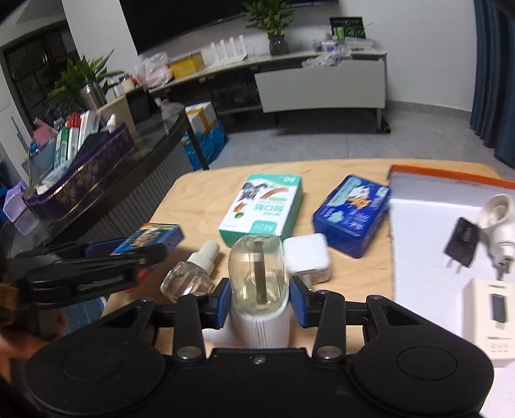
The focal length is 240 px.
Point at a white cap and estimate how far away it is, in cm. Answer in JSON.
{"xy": [204, 258], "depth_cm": 23.9}
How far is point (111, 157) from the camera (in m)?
0.391
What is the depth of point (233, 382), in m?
0.046
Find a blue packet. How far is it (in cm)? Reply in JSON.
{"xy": [351, 213], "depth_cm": 22.8}
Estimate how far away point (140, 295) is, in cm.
25.4
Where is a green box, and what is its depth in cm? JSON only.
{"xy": [267, 204], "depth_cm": 26.7}
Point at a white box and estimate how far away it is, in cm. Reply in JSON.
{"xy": [202, 119], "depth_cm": 116.5}
